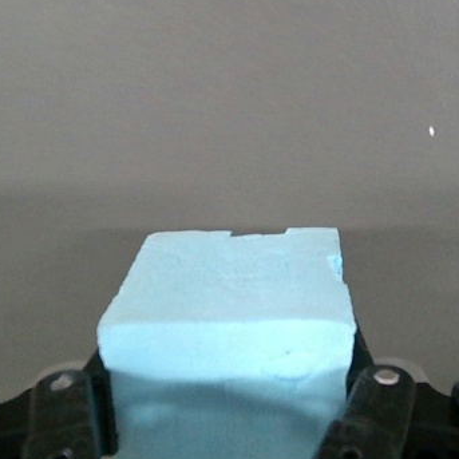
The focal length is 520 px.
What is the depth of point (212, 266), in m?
0.139
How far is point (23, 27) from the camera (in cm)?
22.5
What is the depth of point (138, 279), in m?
0.134
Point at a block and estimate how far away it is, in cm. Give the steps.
Pixel: (225, 333)
Endpoints: (101, 351), (351, 351)
Size in the image = 351 - 101 = 250 px
Real size ~ 5.7 cm
Distance = focal length * real size / size in the image = 520 * 5.7 / 250 = 11.9 cm
